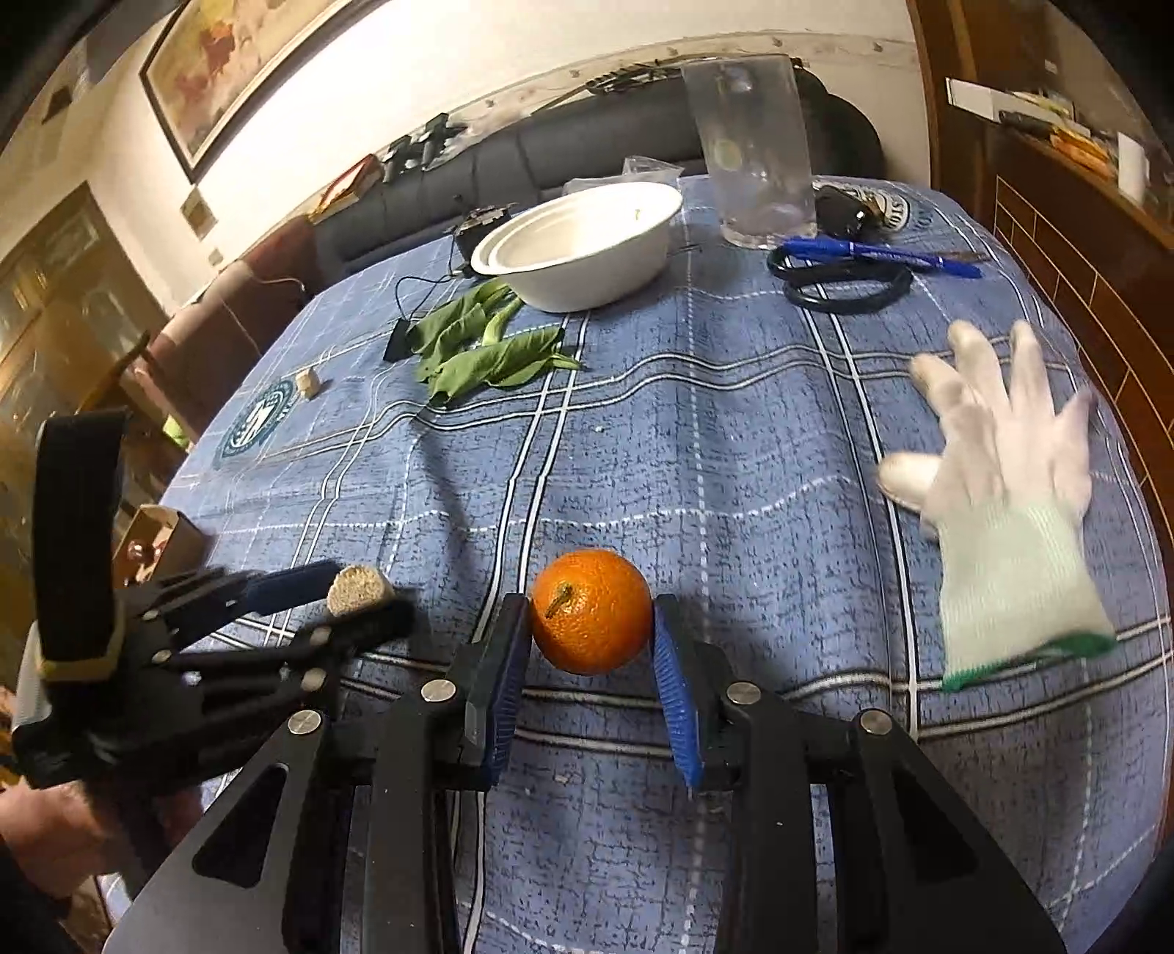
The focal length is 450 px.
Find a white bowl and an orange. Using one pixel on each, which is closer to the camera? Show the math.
White bowl: at (577, 263), depth ≈ 22.5 cm
Orange: at (588, 601), depth ≈ 10.9 cm
Compare the depths: 10.9 < 22.5
Answer: orange
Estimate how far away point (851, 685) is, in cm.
9.4
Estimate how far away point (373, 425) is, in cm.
27.9
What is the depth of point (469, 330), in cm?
30.1
